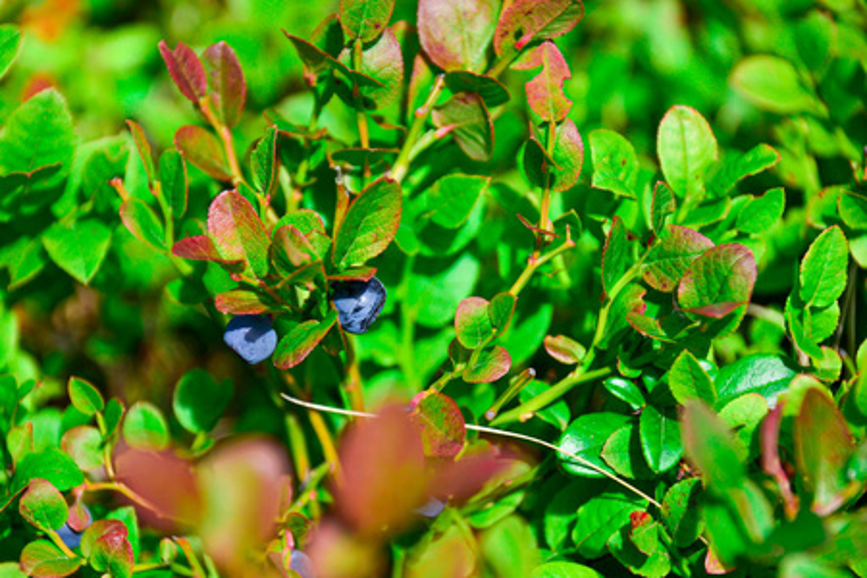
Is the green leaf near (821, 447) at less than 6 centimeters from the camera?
No.

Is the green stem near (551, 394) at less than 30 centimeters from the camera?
Yes.

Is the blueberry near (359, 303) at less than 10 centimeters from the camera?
No.

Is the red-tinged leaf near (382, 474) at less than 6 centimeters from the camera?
No.

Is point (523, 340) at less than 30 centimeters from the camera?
Yes.

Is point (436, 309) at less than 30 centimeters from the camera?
Yes.

